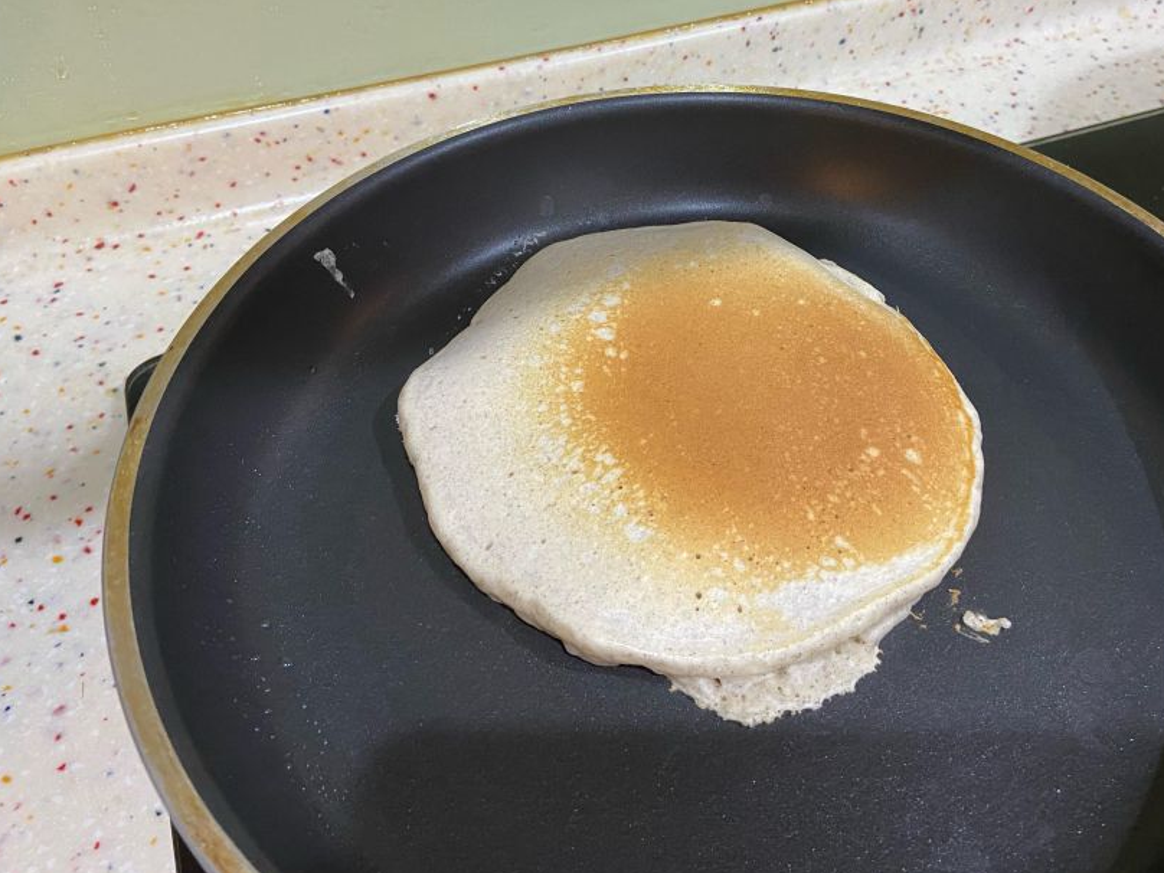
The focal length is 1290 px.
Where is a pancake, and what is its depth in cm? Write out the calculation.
Location: (696, 460)
Endpoints: (411, 378), (964, 538)
Apparent span = √((964 − 411)² + (538 − 378)²) = 576 px
True span ≈ 12.8 cm
Distance from the camera = focal length × true span ÷ apparent span = 1290 × 12.8 ÷ 576 = 28.7 cm
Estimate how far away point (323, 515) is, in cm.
28.8
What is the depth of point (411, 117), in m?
0.387
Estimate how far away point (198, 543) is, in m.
0.271
